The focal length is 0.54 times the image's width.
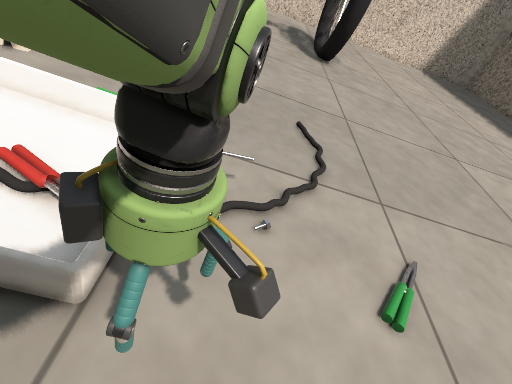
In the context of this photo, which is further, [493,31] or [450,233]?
[493,31]

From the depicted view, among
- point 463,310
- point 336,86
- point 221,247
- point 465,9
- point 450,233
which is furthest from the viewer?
point 465,9

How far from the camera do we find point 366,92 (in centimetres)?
159.1

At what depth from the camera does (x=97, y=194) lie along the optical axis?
0.172 m

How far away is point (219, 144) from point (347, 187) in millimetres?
625

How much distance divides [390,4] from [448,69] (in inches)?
40.92

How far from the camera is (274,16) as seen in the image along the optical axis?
271.6cm

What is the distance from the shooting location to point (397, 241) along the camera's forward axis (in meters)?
0.623

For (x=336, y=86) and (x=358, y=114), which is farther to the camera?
(x=336, y=86)

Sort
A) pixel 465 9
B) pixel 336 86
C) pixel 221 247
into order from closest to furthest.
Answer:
pixel 221 247, pixel 336 86, pixel 465 9

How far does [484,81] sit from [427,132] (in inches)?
103.65

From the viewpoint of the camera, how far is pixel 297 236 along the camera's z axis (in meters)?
0.531

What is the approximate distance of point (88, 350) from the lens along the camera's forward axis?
0.977ft

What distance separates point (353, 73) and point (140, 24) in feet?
6.847

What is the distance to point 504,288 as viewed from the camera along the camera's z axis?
0.621 metres

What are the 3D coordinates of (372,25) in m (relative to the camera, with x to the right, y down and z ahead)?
(1.257, -1.797, 3.048)

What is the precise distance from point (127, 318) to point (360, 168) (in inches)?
30.44

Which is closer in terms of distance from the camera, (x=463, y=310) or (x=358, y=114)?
(x=463, y=310)

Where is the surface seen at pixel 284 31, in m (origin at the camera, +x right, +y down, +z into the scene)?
(0.227, -1.276, 2.247)

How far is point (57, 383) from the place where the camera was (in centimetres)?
27.1

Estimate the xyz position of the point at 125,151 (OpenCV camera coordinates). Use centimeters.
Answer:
(-7.1, -2.2, 15.4)

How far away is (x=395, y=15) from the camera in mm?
2978

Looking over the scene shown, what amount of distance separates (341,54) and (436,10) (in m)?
1.522
